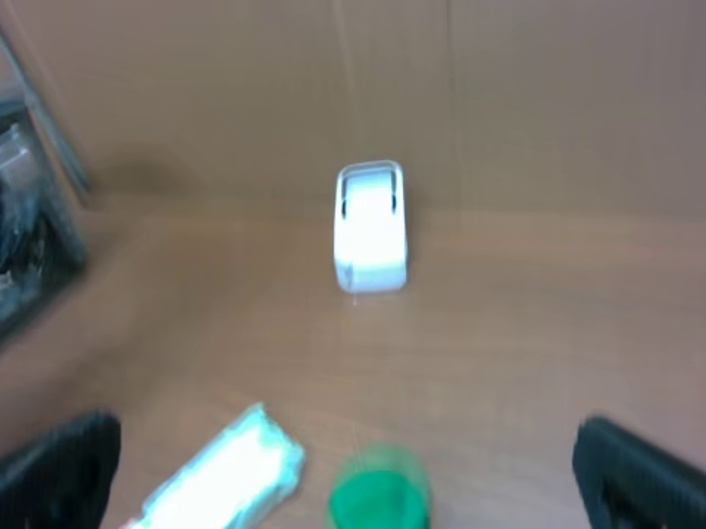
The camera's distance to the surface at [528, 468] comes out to 38.5 centimetres.
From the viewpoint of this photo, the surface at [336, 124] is 69.1 centimetres away.
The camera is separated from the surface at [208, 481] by 40.1 centimetres.
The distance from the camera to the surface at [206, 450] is 45.4 centimetres.
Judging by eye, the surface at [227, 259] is 72.3 centimetres from the camera.
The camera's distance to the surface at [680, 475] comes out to 6.7 centimetres.
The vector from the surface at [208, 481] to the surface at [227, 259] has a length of 38.1 centimetres.
